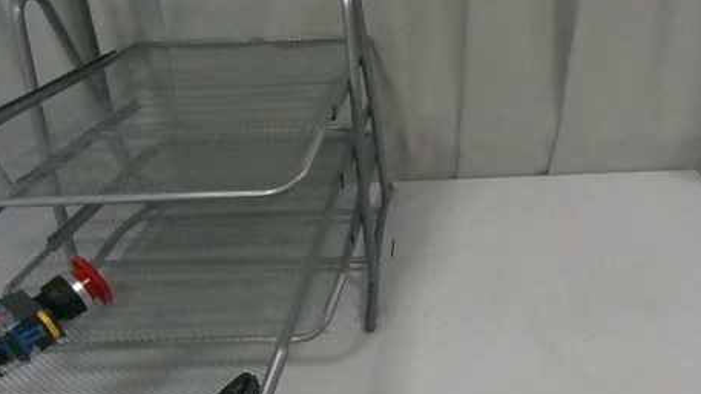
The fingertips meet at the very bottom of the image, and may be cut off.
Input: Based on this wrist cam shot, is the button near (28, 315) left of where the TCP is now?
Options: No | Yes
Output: Yes
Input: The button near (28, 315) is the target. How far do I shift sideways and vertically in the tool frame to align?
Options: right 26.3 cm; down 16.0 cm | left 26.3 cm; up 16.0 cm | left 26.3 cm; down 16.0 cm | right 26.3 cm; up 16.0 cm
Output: left 26.3 cm; down 16.0 cm
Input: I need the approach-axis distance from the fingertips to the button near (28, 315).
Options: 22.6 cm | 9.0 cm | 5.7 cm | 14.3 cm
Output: 22.6 cm
